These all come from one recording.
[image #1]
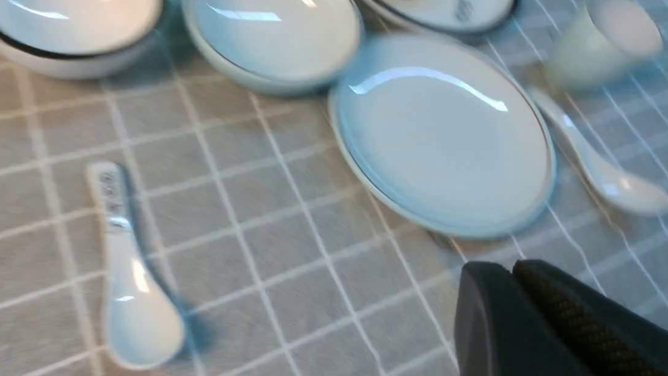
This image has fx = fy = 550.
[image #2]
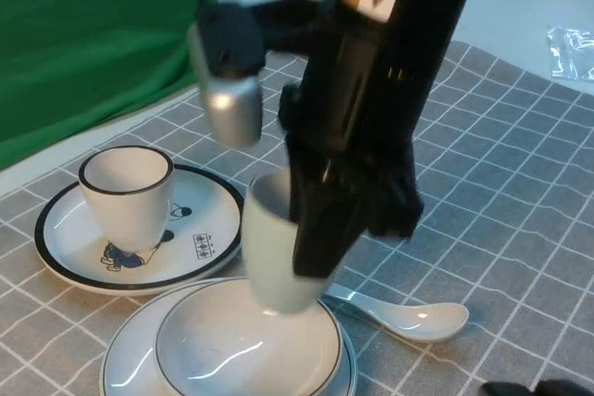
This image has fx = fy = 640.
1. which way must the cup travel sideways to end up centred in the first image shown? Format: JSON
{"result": "left"}
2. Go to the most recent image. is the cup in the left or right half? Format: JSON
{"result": "left"}
